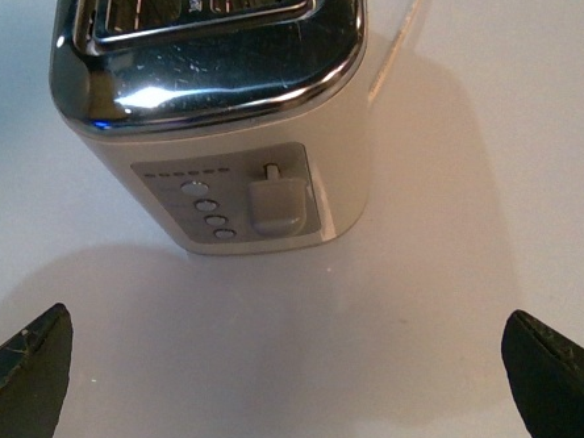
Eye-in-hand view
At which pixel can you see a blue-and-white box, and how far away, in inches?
I can't tell, because I don't see any blue-and-white box.
Depth check: which is nearer the camera, the surface at column 23, row 399 or the surface at column 350, row 358? Answer in a sentence.
Between the surface at column 350, row 358 and the surface at column 23, row 399, the nearer to the camera turns out to be the surface at column 23, row 399.
Find the lever. Give the pixel, then the depth in inches.
column 276, row 203, 10.0 inches
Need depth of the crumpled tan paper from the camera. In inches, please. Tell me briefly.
There isn't a crumpled tan paper in this view.
Give me the depth of the surface at column 230, row 23. In inches, please. Answer in a sentence.
The distance between the lens and the surface at column 230, row 23 is 8.9 inches.
